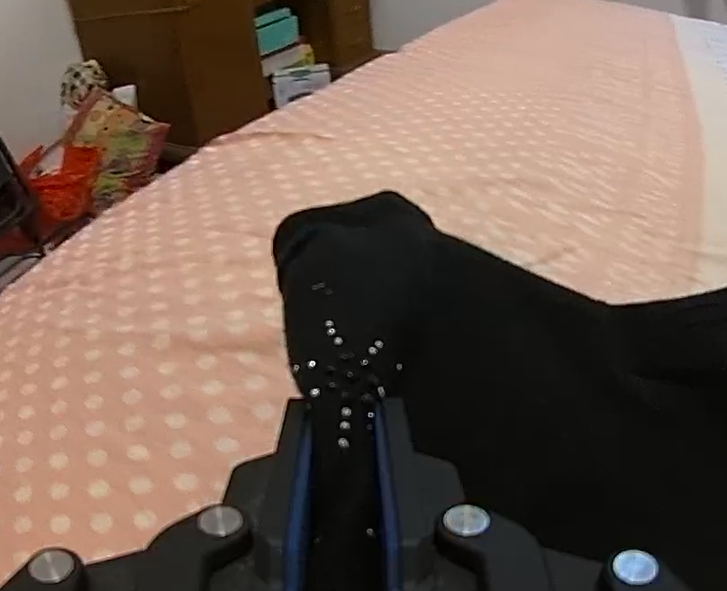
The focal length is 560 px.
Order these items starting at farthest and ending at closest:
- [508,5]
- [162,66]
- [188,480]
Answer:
[162,66] > [508,5] > [188,480]

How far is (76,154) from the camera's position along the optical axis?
1.456 m

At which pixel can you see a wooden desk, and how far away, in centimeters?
[216, 22], 147.0 centimeters

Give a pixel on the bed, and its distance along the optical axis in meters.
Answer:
(198, 347), 0.258 meters

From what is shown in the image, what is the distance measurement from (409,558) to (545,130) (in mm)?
463

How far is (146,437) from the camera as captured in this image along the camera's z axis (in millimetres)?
216

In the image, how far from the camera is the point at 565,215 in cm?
35.3

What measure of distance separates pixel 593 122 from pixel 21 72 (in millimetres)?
1718

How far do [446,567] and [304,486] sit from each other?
2.9cm

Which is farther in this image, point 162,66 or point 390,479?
point 162,66

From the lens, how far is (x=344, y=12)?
1.994 m

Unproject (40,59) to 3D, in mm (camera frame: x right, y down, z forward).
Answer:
(-1054, -768, 1476)

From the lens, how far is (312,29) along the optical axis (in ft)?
6.557

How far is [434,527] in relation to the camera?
0.075m

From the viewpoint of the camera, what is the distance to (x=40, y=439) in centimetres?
21.4

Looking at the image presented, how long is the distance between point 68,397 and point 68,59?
1794mm

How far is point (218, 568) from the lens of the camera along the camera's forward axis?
6.9 centimetres

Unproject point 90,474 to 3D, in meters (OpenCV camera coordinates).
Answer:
(-0.112, 0.075, 0.201)

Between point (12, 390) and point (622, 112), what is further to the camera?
point (622, 112)
